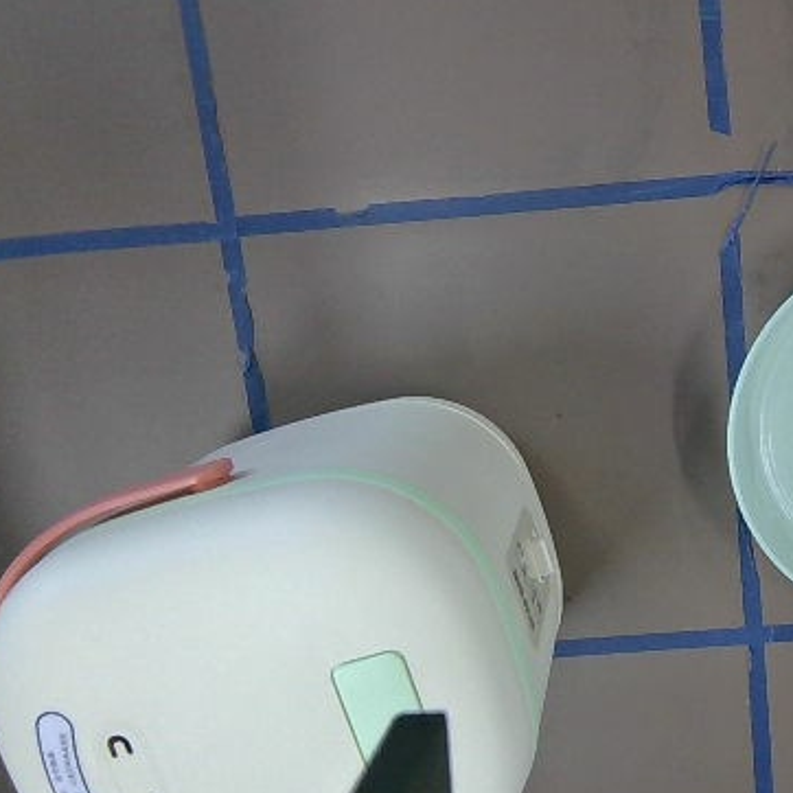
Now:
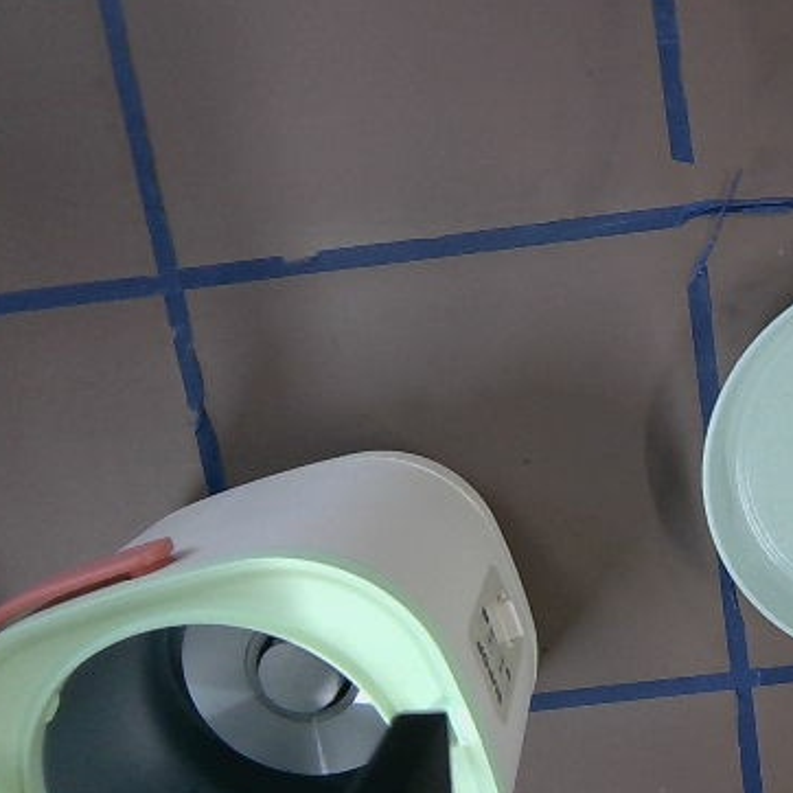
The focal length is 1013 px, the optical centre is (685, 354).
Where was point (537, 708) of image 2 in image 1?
[560, 654]
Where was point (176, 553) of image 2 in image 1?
[234, 473]
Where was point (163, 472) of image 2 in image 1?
[211, 411]
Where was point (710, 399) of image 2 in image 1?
[737, 363]
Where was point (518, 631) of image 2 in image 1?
[549, 570]
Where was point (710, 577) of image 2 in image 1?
[730, 534]
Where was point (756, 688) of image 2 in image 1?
[769, 644]
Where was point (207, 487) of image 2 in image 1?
[252, 426]
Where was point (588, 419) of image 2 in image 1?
[618, 377]
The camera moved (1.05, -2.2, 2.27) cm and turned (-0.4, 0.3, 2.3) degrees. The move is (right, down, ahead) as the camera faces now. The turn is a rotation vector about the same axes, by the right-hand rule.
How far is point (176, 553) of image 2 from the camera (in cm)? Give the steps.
In image 1: (234, 473)
Lens distortion: small
With the camera's turn undone = (234, 473) rotated by (0.4, -0.3, -2.3) degrees = (233, 484)
Disparity in y = 484 − 553 = -69 px
Pixels from centre = 484 − 354 = 130 px
Depth = (focal length × move down − pixels from centre × move ahead) ÷ disparity = (1013 × (-2.2) − 130 × 2.27) ÷ (-69) = (-2228.6 − 295.1) ÷ (-69) = -2523.7 ÷ (-69) = 36.6 cm
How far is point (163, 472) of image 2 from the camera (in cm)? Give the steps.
In image 1: (211, 411)
Lens distortion: small
With the camera's turn undone = (211, 411) rotated by (0.4, -0.3, -2.3) degrees = (207, 423)
Disparity in y = 423 − 472 = -49 px
Pixels from centre = 423 − 354 = 69 px
Depth = (focal length × move down − pixels from centre × move ahead) ÷ disparity = (1013 × (-2.2) − 69 × 2.27) ÷ (-49) = (-2228.6 − 156.63) ÷ (-49) = -2385.23 ÷ (-49) = 48.7 cm
